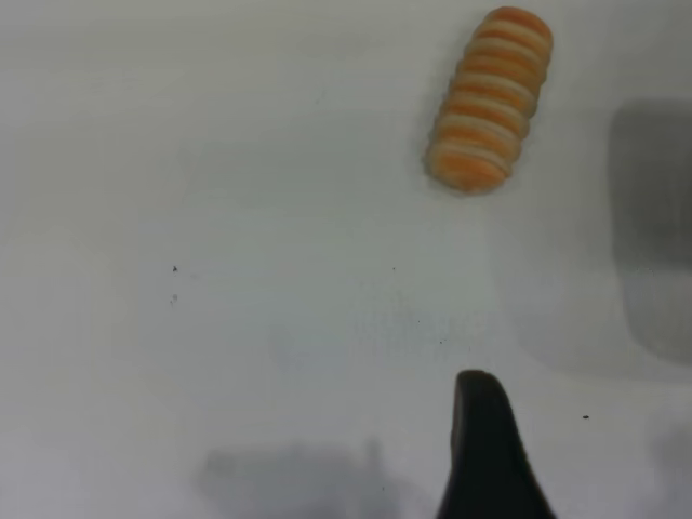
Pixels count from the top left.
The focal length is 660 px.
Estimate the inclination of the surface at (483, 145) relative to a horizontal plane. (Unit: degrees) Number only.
5
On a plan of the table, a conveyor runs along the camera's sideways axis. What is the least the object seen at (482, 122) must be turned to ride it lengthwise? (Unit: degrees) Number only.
68
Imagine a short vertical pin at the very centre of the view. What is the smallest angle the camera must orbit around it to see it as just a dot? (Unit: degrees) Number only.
16
